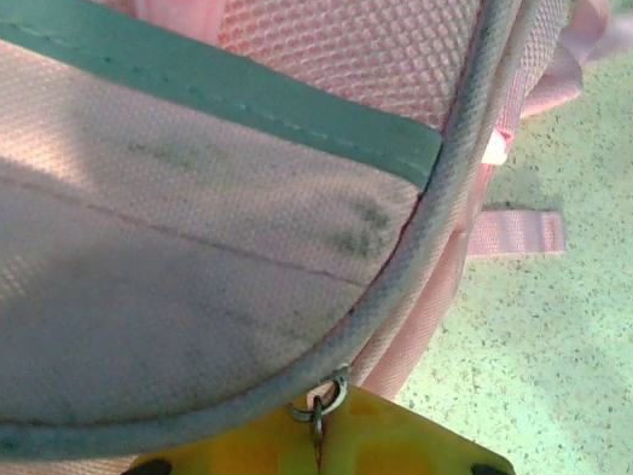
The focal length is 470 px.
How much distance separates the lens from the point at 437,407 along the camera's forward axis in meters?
0.245

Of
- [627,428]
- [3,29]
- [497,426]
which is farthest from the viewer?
[627,428]

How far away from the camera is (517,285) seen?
27.4 cm

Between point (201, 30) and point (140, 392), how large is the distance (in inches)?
2.30

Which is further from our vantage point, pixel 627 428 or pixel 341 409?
pixel 627 428

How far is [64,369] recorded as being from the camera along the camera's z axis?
7.2 centimetres

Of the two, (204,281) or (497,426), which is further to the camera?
(497,426)

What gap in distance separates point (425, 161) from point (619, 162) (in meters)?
0.310

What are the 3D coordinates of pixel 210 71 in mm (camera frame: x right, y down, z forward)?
(-17, -27, 76)

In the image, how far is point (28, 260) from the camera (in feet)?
0.240

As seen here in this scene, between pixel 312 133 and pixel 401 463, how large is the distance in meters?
0.053

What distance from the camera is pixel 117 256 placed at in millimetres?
75

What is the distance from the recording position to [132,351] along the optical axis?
73 millimetres

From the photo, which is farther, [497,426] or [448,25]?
[497,426]

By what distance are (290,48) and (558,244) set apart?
0.265m

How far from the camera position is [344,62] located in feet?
0.254

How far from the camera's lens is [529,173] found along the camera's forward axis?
0.947 feet

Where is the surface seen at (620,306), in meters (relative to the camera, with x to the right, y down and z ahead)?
(0.197, 0.045, 0.304)

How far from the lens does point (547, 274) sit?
0.284 m

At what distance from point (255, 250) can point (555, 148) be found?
0.921ft

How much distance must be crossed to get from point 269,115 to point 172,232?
25 millimetres

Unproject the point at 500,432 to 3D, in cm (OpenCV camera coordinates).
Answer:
(10.1, 10.7, 25.7)

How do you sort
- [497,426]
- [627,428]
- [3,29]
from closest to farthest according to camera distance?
[3,29] → [497,426] → [627,428]
